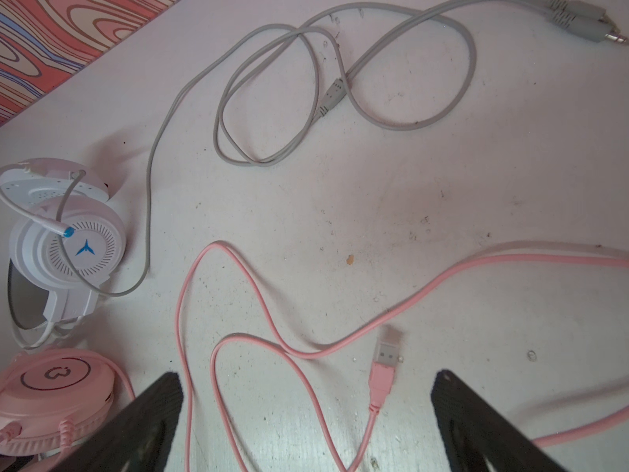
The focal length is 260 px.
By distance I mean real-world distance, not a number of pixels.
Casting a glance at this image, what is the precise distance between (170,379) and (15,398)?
10.85 inches

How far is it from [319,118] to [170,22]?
0.998 ft

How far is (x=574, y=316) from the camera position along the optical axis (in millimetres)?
162

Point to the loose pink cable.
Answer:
(255, 342)

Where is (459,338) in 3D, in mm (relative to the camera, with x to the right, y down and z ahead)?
(97, 64, 182)

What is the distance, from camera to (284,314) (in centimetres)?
23.4

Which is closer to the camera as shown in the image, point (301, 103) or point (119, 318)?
point (301, 103)

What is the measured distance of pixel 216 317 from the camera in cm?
26.1

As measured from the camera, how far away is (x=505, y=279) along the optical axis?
6.97 inches

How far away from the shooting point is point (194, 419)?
252 mm

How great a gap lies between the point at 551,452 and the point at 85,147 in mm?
611

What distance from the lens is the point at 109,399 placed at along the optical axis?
281 mm

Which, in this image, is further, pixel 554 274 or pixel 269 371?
pixel 269 371

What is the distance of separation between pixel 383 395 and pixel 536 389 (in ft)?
0.298

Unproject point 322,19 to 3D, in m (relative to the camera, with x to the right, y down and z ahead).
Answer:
(0.008, -0.206, 0.268)

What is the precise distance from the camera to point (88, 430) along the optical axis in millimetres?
258

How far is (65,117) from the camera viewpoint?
451mm

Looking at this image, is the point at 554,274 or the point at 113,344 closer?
the point at 554,274
